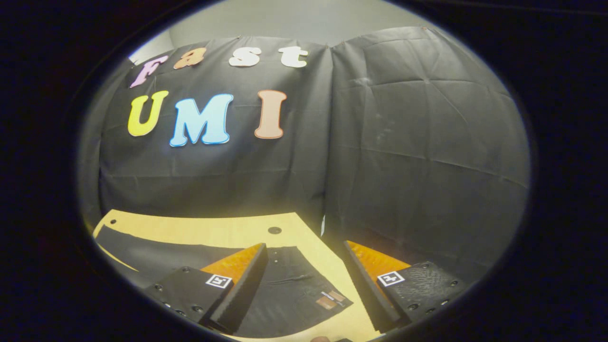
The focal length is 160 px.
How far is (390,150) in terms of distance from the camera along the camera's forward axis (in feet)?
1.609

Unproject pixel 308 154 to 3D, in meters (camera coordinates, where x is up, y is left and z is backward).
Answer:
(0.128, -0.026, -0.843)

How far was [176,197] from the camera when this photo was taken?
580mm

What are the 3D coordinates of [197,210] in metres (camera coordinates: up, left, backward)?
(-0.214, 0.566, -0.640)

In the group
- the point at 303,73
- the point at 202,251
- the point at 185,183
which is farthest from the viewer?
the point at 303,73

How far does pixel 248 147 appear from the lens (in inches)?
29.01

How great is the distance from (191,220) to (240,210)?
0.924 feet

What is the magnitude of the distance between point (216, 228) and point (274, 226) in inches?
9.97

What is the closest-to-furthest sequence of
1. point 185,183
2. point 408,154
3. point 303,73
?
point 408,154, point 185,183, point 303,73

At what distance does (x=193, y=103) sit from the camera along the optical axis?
56.2 cm

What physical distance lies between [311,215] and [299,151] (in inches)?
17.56

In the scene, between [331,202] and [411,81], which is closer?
[411,81]

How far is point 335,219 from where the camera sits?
768 mm

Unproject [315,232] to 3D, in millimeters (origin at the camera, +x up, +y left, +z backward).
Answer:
(-427, -71, -927)

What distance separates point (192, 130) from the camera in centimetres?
59.0

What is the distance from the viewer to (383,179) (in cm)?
51.9

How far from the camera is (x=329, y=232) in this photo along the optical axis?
0.816m

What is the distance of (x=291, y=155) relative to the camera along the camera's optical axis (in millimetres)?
850

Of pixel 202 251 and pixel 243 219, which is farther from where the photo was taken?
pixel 243 219

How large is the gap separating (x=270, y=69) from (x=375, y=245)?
1185 millimetres

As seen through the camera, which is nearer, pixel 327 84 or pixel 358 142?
pixel 358 142

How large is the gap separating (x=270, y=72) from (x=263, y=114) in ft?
1.062

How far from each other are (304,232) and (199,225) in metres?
0.458
